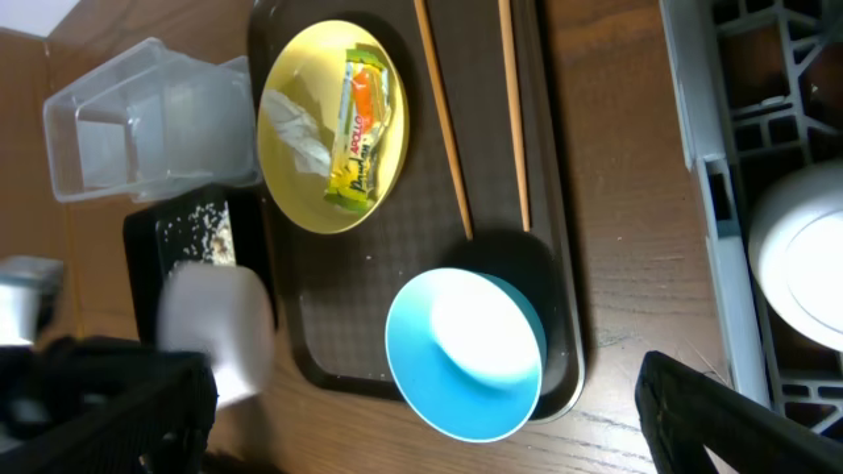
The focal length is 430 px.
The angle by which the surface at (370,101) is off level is 10 deg.
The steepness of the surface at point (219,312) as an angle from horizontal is 62 deg.
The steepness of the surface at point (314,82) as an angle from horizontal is 6 deg.
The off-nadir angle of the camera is 35 deg.
